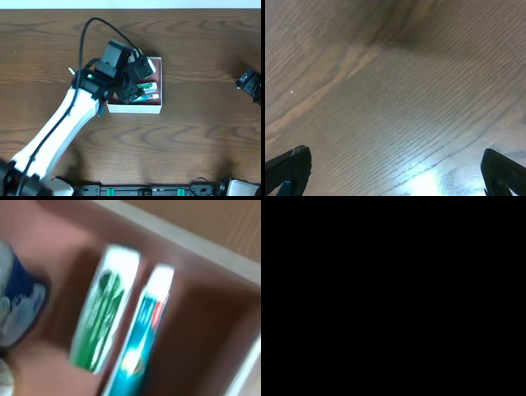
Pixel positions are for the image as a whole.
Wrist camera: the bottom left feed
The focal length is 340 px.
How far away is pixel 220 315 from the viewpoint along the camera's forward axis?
28.2 centimetres

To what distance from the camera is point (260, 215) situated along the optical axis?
296 mm

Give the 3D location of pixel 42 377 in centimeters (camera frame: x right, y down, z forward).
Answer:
(-7.5, 6.9, 27.9)

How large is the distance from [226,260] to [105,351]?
0.094 metres

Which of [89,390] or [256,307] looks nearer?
[256,307]

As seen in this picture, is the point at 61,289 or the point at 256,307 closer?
the point at 256,307

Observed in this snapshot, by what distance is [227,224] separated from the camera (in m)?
0.296

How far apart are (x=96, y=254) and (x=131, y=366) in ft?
0.332

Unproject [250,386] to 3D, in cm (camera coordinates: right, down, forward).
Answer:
(8.9, 6.8, 27.6)

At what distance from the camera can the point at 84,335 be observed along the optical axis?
226 mm

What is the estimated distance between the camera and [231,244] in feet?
0.964

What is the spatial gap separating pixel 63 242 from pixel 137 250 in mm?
74

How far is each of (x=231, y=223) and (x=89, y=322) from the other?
0.150 metres

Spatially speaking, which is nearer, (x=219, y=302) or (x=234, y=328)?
(x=234, y=328)

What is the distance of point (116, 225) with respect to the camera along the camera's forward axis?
9.07 inches

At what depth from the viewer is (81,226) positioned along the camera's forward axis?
0.279 meters

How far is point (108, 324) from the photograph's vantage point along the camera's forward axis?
0.228 meters

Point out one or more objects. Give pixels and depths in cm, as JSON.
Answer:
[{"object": "blue label", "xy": [21, 283], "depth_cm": 21.5}, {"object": "green tube", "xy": [104, 306], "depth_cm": 22.8}, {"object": "reddish-brown floor", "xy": [184, 348], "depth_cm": 28.0}, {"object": "teal tube", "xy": [131, 373], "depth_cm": 26.1}]
